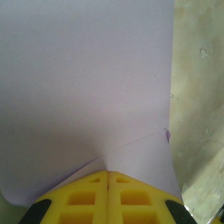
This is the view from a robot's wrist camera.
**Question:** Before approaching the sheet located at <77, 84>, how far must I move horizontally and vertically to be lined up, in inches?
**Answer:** left 0.5 and up 2.0

